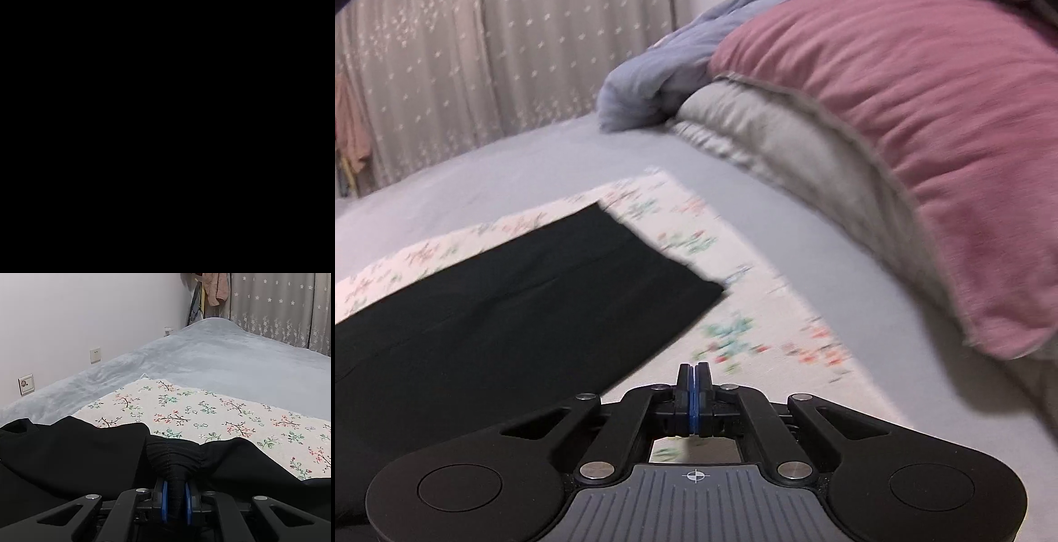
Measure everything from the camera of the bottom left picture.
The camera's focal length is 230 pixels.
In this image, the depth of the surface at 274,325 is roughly 1.791 m.
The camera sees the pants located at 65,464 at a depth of 0.239 m.
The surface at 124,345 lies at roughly 1.522 m from the camera.
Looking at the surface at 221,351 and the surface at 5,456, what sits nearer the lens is the surface at 5,456.
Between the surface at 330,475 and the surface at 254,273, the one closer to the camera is the surface at 330,475.
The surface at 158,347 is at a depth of 0.804 m.
